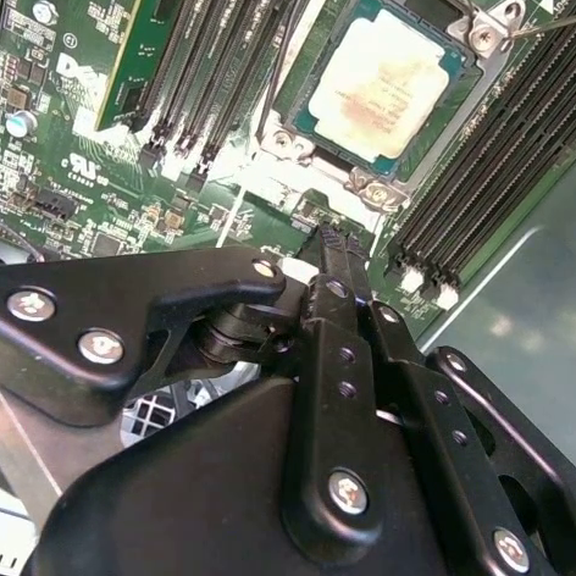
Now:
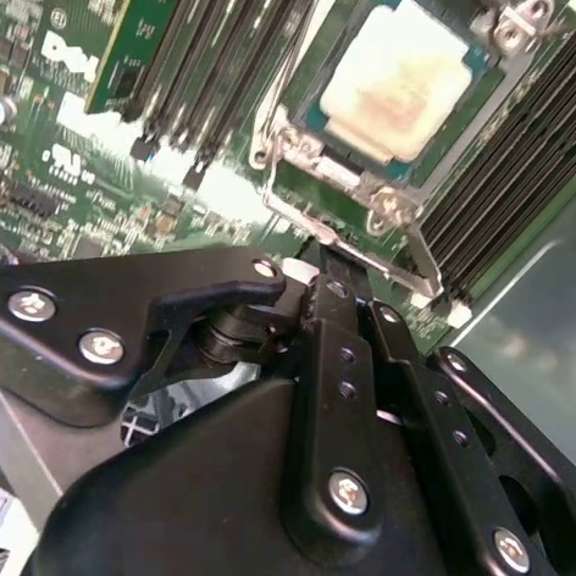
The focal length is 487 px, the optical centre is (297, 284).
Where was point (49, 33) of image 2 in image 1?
[62, 54]
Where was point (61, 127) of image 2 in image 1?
[77, 137]
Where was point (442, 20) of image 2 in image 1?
[418, 27]
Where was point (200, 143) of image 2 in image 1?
[202, 147]
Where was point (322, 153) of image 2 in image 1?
[313, 153]
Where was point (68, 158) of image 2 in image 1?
[84, 164]
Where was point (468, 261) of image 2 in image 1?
[456, 246]
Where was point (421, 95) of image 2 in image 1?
[403, 97]
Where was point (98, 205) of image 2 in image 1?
[112, 206]
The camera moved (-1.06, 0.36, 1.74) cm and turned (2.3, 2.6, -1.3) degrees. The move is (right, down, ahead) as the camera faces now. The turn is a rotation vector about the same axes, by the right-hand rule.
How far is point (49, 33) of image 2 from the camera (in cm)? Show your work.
In image 1: (62, 54)
Lens distortion: small
Without the rotation = (62, 54) rotated by (-2.3, -2.6, 1.3) degrees = (44, 67)
Parallax in y = 67 - 33 = 34 px
Pixels from centre = 67 - 284 = -217 px
Depth = (focal length × move down - pixels from centre × move ahead) / parallax = (487 × 0.36 - (-217) × 1.74) / 34 = (175.32 - (-377.58)) / 34 = 552.9 / 34 = 16.3 cm
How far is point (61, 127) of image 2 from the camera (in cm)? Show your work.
In image 1: (77, 137)
Lens distortion: small
Without the rotation = (77, 137) rotated by (-2.3, -2.6, 1.3) degrees = (56, 150)
Parallax in y = 150 - 127 = 23 px
Pixels from centre = 150 - 284 = -134 px
Depth = (focal length × move down - pixels from centre × move ahead) / parallax = (487 × 0.36 - (-134) × 1.74) / 23 = (175.32 - (-233.16)) / 23 = 408.48 / 23 = 17.8 cm
